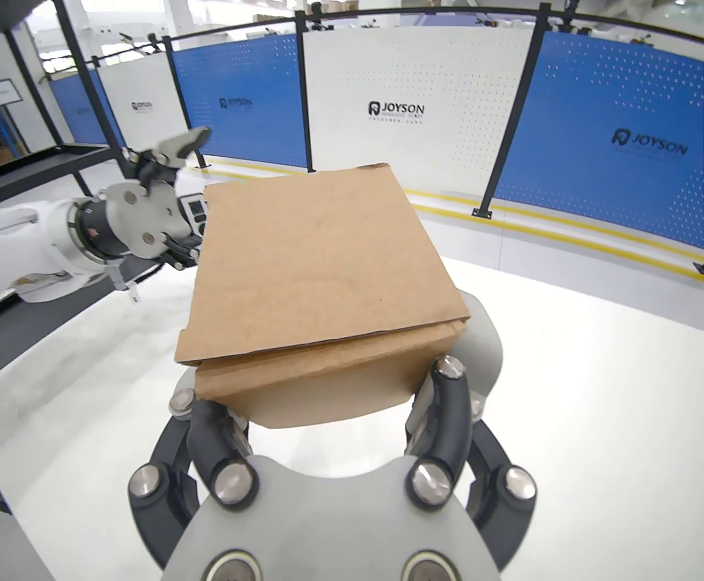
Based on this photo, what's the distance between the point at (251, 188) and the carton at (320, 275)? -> distance from the point at (251, 188) to the carton at (320, 275) is roughly 2.3 inches
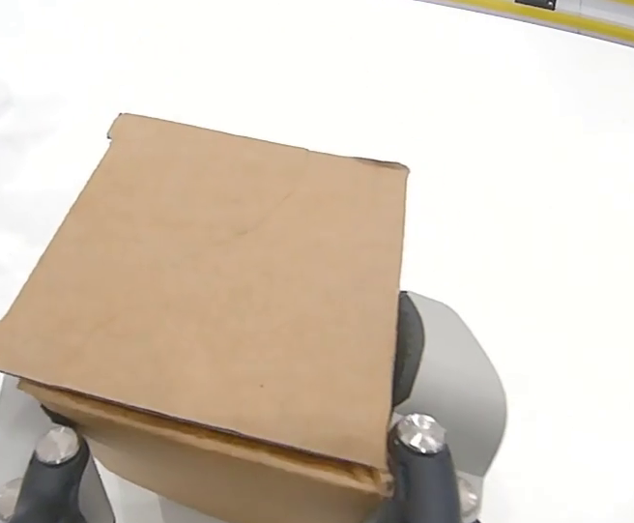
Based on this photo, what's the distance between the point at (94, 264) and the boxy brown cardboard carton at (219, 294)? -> distance from the point at (94, 264) to the boxy brown cardboard carton at (219, 294) is roughly 1.1 inches
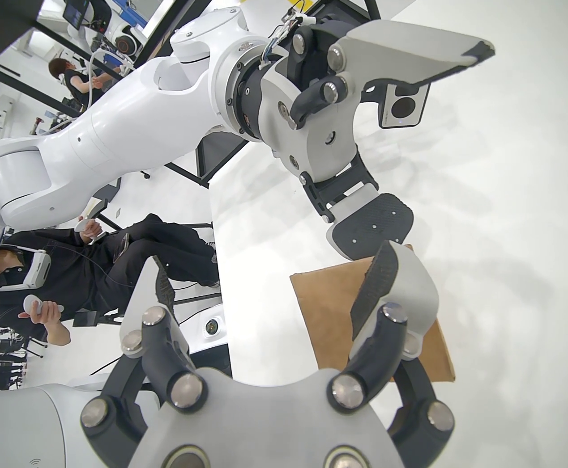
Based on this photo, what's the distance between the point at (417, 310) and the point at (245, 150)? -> distance from the point at (417, 310) to the point at (245, 150) is roughly 16.3 inches
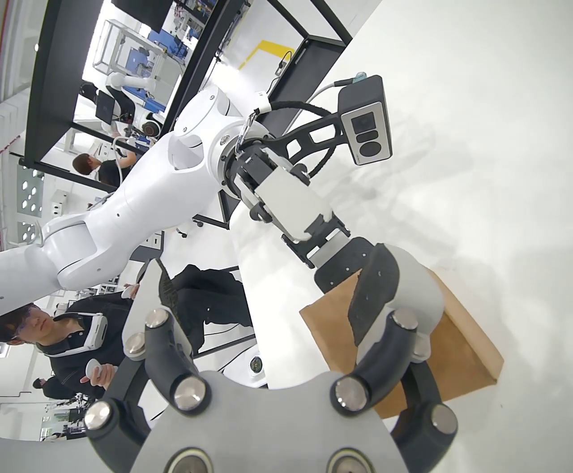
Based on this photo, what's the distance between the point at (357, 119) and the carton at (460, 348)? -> distance from the point at (357, 119) to the carton at (460, 348) is roughly 6.5 inches
